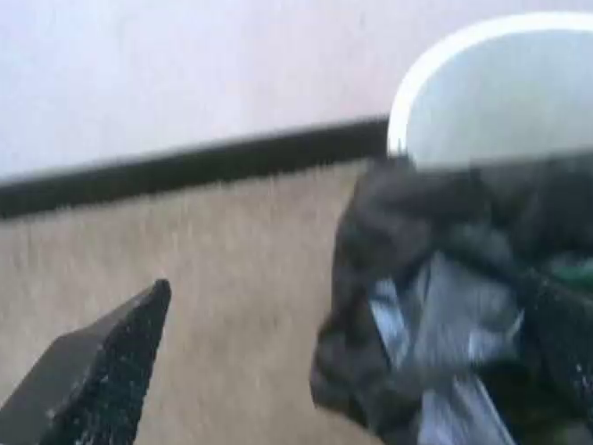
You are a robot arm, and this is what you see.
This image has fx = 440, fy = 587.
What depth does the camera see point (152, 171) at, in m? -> 0.633
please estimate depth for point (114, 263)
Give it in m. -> 0.571
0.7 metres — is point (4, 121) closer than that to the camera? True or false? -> True
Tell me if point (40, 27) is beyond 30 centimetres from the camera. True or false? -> True
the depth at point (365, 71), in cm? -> 58.3
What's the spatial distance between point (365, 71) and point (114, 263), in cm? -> 37.9
